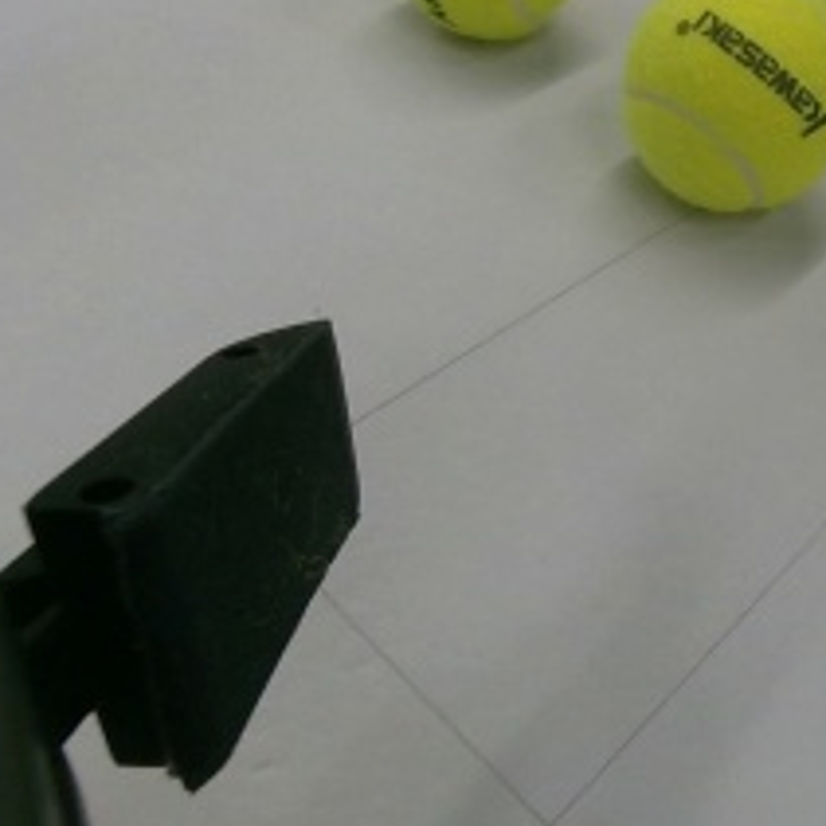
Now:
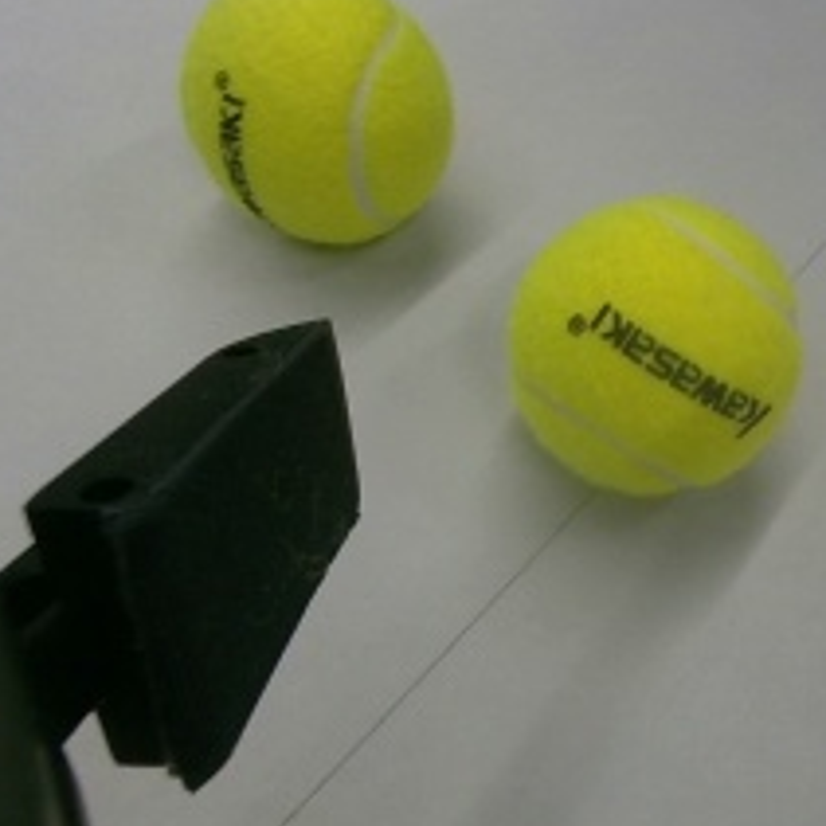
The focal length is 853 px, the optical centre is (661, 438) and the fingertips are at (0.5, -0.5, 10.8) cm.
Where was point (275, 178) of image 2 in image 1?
out of view
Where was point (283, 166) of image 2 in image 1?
out of view
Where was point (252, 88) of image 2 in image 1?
out of view
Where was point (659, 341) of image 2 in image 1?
[747, 36]
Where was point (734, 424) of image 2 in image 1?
[800, 120]
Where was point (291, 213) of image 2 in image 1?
[461, 12]
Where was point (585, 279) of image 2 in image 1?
out of view
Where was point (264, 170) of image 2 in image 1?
out of view
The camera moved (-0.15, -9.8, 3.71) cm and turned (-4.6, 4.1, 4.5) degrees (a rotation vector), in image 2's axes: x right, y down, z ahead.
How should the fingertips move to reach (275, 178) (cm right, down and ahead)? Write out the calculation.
Match in image 1: out of view, so can't triangulate
Depth: about 20.1 cm
Right of the camera = (x - centre x) * depth / focal length = (275 - 661) * 20.1 / 853 = -9.1 cm
Down from the camera = (y - centre y) * depth / focal length = (178 - 438) * 20.1 / 853 = -6.1 cm
From the fingertips = (right, down, depth) - fingertips = (-9.1, -6.1, 20.1) - (0.5, -0.5, 10.8) = (-9.6, -5.6, 9.3) cm
Is that point where the fingertips would close? no
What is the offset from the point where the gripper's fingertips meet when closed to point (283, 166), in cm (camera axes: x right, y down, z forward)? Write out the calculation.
Match in image 1: out of view, so can't triangulate
Depth: about 19.9 cm
Right of the camera = (x - centre x) * depth / focal length = (283 - 661) * 19.9 / 853 = -8.8 cm
Down from the camera = (y - centre y) * depth / focal length = (166 - 438) * 19.9 / 853 = -6.3 cm
From the fingertips = (right, down, depth) - fingertips = (-8.8, -6.3, 19.9) - (0.5, -0.5, 10.8) = (-9.3, -5.8, 9.1) cm
Is that point where the fingertips would close? no
